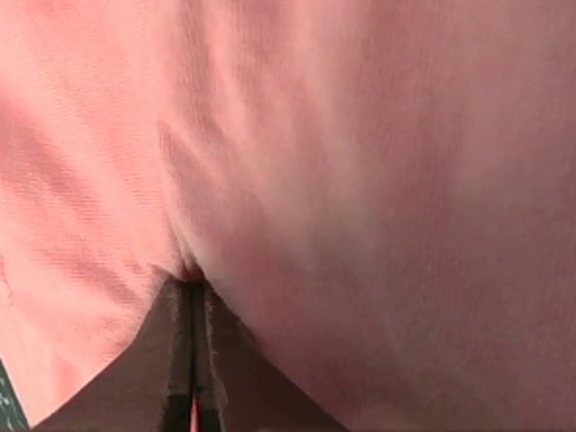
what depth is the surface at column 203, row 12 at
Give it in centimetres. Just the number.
10.1

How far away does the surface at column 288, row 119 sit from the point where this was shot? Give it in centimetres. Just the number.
10.1

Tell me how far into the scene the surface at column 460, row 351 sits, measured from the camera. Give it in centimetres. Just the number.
10.2

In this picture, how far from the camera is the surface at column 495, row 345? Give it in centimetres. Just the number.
9.8

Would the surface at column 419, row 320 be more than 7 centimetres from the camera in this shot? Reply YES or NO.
YES

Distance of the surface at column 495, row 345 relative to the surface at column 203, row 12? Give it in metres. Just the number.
0.057

